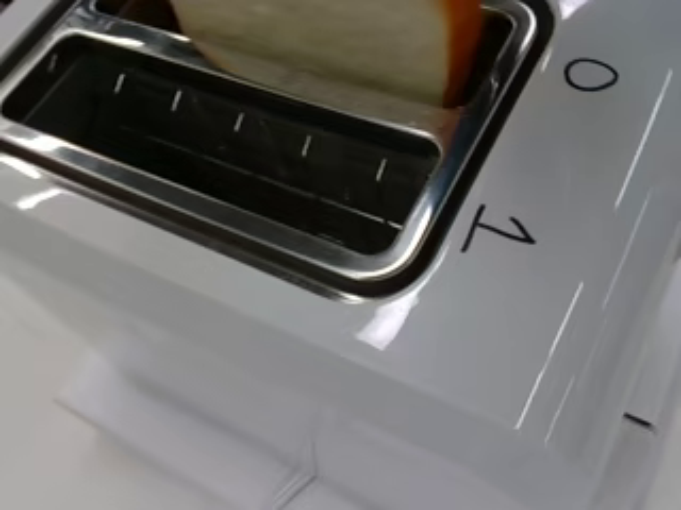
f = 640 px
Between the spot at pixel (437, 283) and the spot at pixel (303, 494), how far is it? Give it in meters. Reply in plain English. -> The direct distance between the spot at pixel (303, 494) and the spot at pixel (437, 283) works out to 0.193 m.
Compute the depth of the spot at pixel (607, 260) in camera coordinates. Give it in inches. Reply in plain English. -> In camera coordinates, the spot at pixel (607, 260) has a depth of 5.8 in.
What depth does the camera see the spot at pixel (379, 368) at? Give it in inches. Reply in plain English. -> The range from the camera to the spot at pixel (379, 368) is 5.7 in.
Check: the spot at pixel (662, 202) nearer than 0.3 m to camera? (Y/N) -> Y
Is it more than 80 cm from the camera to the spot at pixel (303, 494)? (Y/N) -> N
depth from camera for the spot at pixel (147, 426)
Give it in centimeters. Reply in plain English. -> The spot at pixel (147, 426) is at a depth of 34.0 cm.
